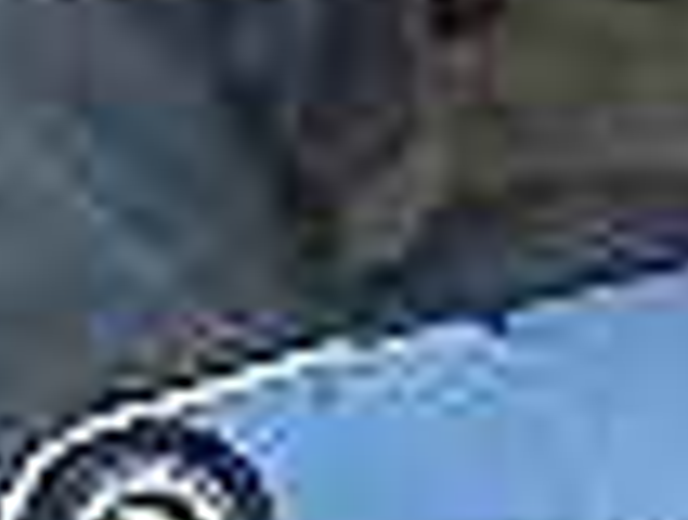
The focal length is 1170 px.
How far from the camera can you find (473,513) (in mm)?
481

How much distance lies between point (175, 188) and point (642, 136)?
335 millimetres

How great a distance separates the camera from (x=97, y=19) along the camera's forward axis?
30.84 inches

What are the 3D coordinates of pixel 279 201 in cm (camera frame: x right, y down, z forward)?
(-3.9, -3.7, 77.6)

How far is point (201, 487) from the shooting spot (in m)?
0.467

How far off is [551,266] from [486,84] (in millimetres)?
138

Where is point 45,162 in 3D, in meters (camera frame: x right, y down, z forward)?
(-0.178, -0.058, 0.759)

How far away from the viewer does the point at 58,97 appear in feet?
2.522

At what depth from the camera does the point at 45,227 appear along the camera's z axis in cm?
75.0

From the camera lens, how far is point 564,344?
56.9 centimetres

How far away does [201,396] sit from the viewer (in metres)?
0.493

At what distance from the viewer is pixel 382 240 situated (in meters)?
0.748

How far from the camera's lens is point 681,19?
0.870 meters

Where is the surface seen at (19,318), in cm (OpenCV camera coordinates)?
(-18.9, 3.6, 73.4)
